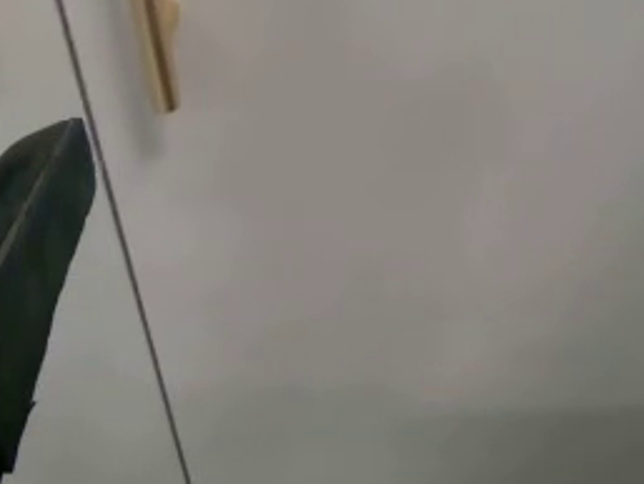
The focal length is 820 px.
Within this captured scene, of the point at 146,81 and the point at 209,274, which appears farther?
the point at 209,274

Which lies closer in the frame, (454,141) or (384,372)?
(454,141)

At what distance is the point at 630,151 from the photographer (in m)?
0.337

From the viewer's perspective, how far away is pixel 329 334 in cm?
42.7

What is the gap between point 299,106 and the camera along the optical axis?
1.056 feet

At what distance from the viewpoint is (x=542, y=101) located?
319mm

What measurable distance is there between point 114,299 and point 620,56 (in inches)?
10.27

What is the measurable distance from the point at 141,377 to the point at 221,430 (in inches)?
2.66

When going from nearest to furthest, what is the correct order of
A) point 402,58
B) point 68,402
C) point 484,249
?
point 402,58, point 484,249, point 68,402

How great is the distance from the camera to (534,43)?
0.299 meters

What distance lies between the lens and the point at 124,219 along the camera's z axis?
368mm

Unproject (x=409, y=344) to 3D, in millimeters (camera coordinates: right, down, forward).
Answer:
(47, 53, 433)

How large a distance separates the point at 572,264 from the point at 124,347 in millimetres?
234

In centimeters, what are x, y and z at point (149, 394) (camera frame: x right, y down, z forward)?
(-9.7, 8.5, 46.8)

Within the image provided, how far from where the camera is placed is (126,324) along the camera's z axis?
1.388 ft

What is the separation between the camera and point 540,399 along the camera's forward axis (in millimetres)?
469

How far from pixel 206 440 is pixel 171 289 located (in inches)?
5.44

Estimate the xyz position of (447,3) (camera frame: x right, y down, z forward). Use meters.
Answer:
(0.045, -0.086, 0.287)

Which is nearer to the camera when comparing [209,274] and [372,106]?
[372,106]

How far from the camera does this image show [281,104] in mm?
321

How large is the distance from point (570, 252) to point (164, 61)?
208 millimetres

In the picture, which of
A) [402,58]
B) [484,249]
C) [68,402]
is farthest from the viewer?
[68,402]

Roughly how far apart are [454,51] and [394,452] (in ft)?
0.956
